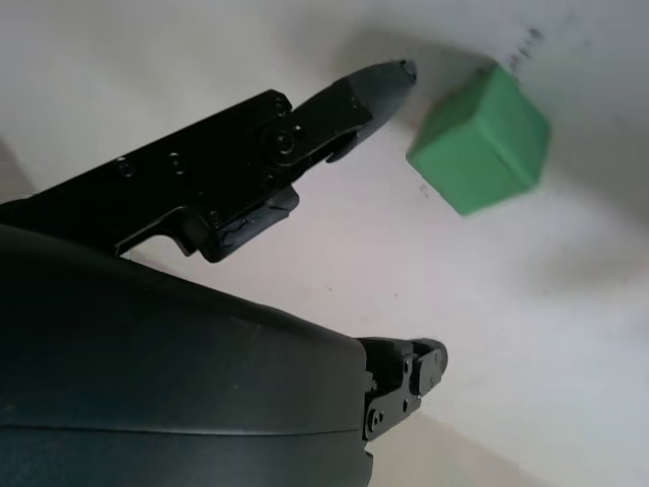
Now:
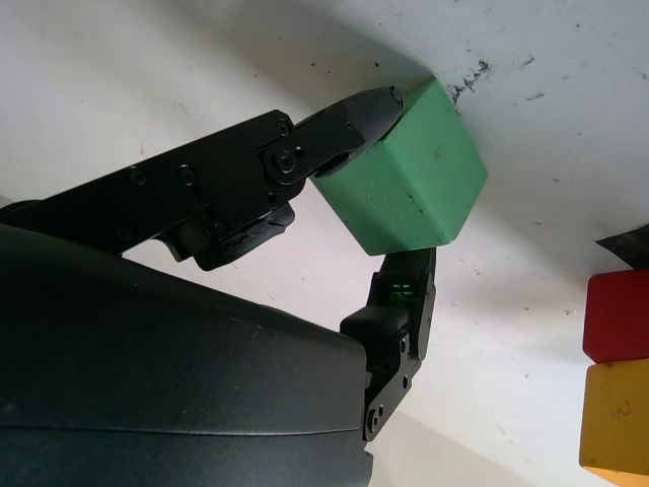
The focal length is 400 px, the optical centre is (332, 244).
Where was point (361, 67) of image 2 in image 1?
[433, 57]
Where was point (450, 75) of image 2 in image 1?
[505, 48]
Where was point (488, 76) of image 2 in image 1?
[540, 41]
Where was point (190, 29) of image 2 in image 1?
[298, 57]
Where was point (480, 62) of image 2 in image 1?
[529, 30]
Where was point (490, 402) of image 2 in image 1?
[603, 423]
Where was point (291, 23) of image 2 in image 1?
[376, 34]
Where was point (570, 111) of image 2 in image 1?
[618, 53]
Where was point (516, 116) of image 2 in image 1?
[570, 70]
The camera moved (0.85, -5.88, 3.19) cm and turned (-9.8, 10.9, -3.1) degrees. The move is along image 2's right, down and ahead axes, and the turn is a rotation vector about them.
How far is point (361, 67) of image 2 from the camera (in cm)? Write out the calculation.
Match in image 1: (433, 57)
Lens distortion: small
Corrected for the turn = (433, 57) rotated by (9.8, -10.9, 3.1) degrees = (373, -22)
Shift in y = -22 − 67 = -89 px
Pixels from centre = -22 − 244 = -266 px
Depth = (focal length × move down − pixels from centre × move ahead) ÷ shift = (400 × (-5.88) − (-266) × 3.19) ÷ (-89) = (-2352 − (-848.54)) ÷ (-89) = -1503.46 ÷ (-89) = 16.9 cm
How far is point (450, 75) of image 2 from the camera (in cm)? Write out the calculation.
Match in image 1: (505, 48)
Lens distortion: small
Corrected for the turn = (505, 48) rotated by (9.8, -10.9, 3.1) degrees = (445, -20)
Shift in y = -20 − 75 = -95 px
Pixels from centre = -20 − 244 = -264 px
Depth = (focal length × move down − pixels from centre × move ahead) ÷ shift = (400 × (-5.88) − (-264) × 3.19) ÷ (-95) = (-2352 − (-842.16)) ÷ (-95) = -1509.84 ÷ (-95) = 15.9 cm
